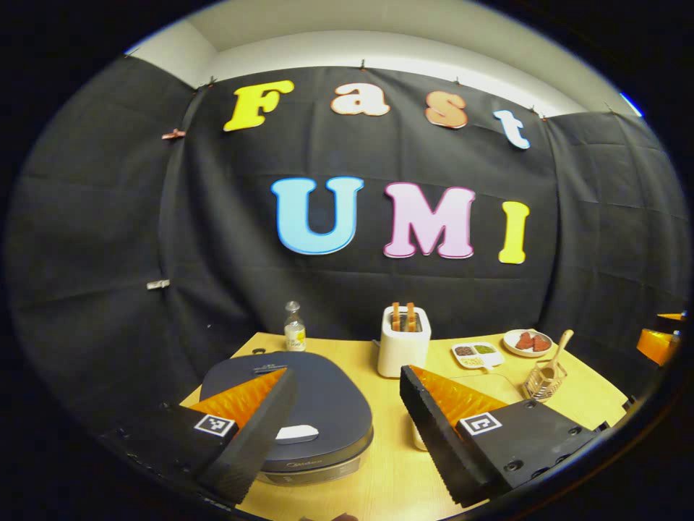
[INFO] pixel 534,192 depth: 73.2 cm
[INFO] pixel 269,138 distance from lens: 77.3 cm
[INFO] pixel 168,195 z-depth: 72.3 cm
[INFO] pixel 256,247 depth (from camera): 80.2 cm
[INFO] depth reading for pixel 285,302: 82.1 cm
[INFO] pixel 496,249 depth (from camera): 79.3 cm
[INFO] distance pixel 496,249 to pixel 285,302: 86.0 cm
